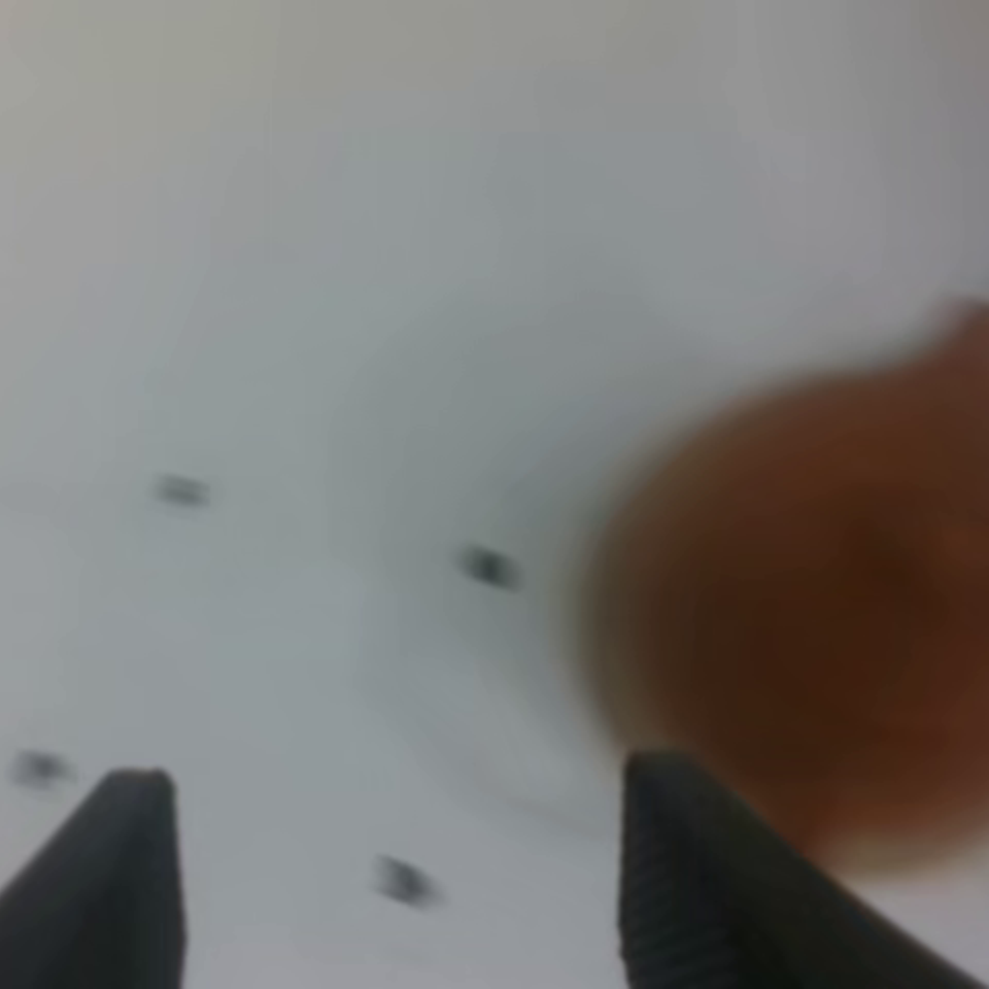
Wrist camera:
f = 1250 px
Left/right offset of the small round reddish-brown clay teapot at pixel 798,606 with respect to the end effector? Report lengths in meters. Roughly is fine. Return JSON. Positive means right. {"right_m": 0.10}
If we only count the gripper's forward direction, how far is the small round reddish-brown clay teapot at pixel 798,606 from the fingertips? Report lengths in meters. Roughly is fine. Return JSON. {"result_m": 0.14}
